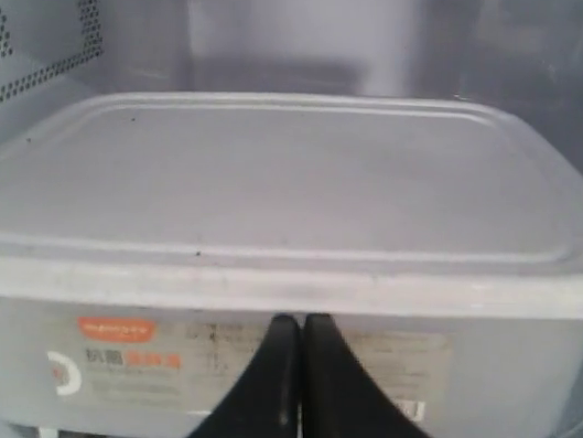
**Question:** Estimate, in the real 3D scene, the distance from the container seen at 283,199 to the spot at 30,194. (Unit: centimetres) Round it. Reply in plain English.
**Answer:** The real-world distance between the container seen at 283,199 and the spot at 30,194 is approximately 7 centimeters.

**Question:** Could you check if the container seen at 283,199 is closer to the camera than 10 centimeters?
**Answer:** no

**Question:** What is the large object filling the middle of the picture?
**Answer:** It is a plastic storage container with a lid.

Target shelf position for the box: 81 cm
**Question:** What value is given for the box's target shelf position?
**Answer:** The target shelf position for the box is 81 cm.

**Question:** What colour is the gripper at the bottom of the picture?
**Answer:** Black

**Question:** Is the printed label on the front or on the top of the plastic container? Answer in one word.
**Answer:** Front

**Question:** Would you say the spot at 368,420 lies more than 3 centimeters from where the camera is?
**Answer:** yes

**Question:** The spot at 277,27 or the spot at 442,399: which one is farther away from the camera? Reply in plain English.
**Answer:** Of the spot at 277,27 and the spot at 442,399, the camera is farther from the spot at 277,27.

